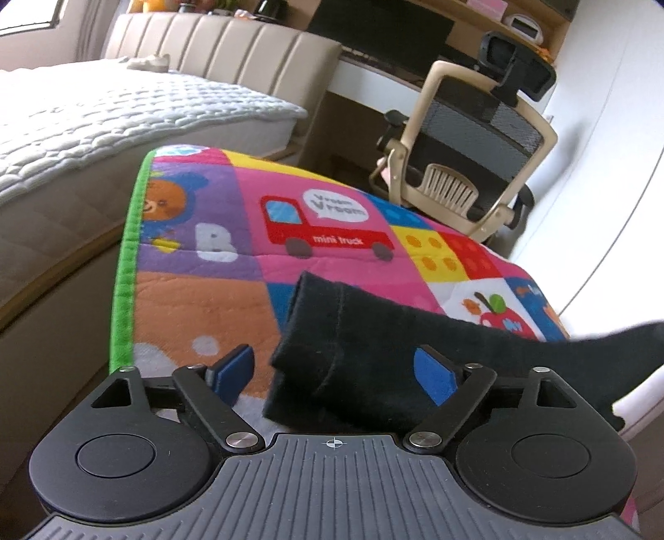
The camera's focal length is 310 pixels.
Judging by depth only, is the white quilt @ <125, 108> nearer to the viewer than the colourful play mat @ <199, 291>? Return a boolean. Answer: False
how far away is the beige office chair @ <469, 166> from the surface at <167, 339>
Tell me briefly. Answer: Approximately 1.016 m.
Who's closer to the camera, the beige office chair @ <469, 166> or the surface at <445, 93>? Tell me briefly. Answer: It's the surface at <445, 93>.
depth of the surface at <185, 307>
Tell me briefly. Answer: 0.185 m.
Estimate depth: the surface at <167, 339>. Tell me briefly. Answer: Around 0.161 m.
